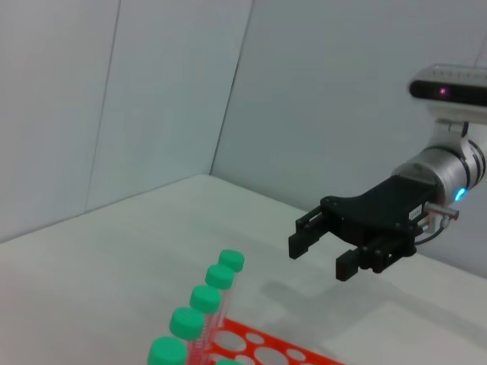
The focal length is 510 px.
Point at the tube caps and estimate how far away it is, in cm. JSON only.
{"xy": [206, 299], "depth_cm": 35.4}
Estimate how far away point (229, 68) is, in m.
0.930
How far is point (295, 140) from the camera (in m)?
0.952
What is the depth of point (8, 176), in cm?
55.2
